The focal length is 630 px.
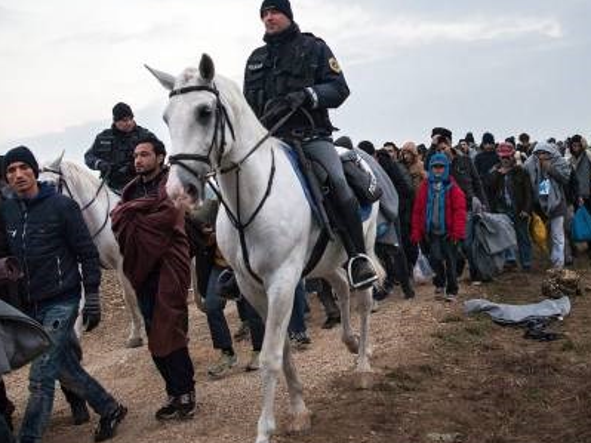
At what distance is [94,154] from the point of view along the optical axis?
9589 mm

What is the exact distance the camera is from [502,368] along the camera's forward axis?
21.0 ft

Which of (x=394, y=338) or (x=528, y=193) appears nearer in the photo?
(x=394, y=338)

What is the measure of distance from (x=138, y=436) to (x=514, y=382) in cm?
344

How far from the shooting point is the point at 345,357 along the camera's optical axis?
7.12m

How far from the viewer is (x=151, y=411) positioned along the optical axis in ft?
20.2

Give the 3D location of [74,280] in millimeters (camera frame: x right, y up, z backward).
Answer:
(-1843, -494, -5229)

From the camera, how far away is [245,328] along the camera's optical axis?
896cm

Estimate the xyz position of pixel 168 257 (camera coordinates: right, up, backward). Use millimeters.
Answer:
(-1148, -320, -5645)

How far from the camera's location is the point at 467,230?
36.0ft

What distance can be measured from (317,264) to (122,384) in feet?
11.3

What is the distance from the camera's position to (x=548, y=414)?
16.6 ft

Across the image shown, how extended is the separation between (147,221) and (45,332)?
138cm

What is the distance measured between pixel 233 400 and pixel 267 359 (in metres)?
1.72

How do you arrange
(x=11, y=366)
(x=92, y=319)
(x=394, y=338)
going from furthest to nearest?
(x=394, y=338) > (x=92, y=319) > (x=11, y=366)

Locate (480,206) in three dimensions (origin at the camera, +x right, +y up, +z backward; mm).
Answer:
(3309, 266, -11232)

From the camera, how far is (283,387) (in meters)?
6.29

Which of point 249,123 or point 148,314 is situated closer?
point 249,123

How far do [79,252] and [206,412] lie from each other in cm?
188

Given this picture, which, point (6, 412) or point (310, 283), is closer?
point (6, 412)

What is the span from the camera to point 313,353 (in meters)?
7.54

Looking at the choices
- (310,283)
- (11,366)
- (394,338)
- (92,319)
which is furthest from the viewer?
(310,283)

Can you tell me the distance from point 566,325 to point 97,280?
5.77 metres
